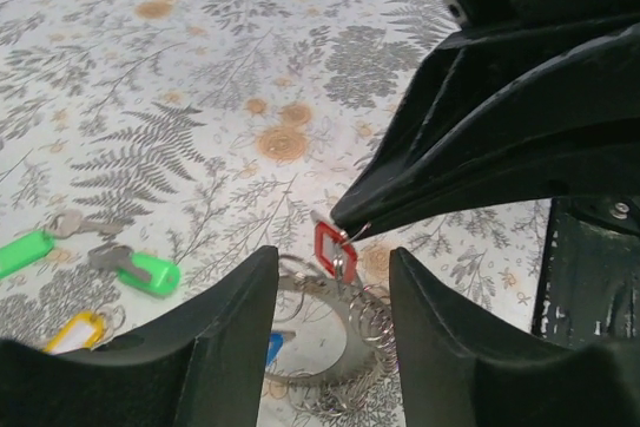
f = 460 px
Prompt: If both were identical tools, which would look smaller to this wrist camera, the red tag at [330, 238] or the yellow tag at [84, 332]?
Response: The yellow tag

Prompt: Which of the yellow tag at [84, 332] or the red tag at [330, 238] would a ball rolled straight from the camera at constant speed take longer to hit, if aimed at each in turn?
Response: The yellow tag

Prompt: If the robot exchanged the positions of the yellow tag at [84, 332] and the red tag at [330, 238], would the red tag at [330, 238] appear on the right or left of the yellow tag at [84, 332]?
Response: Left

